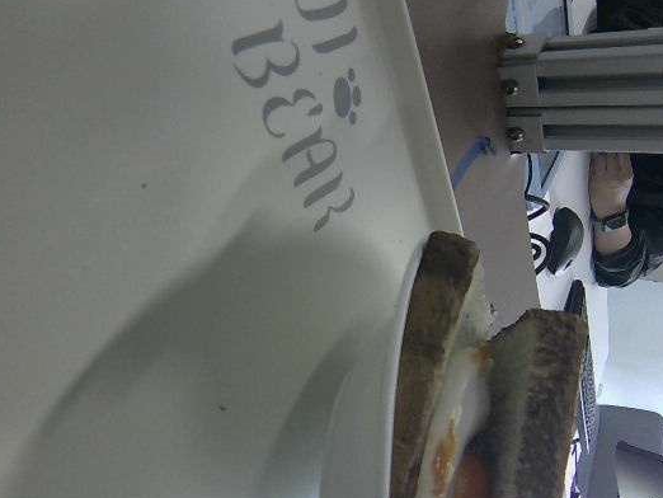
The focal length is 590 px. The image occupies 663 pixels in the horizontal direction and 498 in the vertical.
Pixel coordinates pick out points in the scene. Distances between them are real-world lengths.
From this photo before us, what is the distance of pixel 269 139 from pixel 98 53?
6.5 centimetres

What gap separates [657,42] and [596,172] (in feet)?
2.74

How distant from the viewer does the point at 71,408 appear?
144 mm

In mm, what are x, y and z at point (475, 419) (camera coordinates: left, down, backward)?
(-46, 55, -188)

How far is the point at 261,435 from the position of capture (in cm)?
20.8

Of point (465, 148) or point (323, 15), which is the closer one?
point (323, 15)

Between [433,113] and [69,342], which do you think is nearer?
[69,342]

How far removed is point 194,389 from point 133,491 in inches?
1.29

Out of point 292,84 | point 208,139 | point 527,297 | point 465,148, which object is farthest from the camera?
point 527,297

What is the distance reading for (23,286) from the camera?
13.2 centimetres

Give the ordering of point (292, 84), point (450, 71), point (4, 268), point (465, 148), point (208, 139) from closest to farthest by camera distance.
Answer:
1. point (4, 268)
2. point (208, 139)
3. point (292, 84)
4. point (450, 71)
5. point (465, 148)

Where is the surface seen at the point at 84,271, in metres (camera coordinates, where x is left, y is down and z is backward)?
(0.060, 0.005, -0.144)

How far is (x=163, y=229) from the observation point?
0.536 ft

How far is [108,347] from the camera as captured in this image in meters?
0.15

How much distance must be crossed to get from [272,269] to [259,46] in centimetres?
7.3

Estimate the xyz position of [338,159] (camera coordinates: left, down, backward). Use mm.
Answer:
(-3, -35, -230)

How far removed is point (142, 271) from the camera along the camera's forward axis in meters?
0.16

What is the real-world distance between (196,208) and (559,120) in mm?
261

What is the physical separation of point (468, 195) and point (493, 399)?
0.17 meters

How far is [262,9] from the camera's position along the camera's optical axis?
187 mm

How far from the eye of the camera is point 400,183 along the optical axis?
274 millimetres

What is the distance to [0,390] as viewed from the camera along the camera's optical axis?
0.13 meters

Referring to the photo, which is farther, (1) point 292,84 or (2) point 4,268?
(1) point 292,84
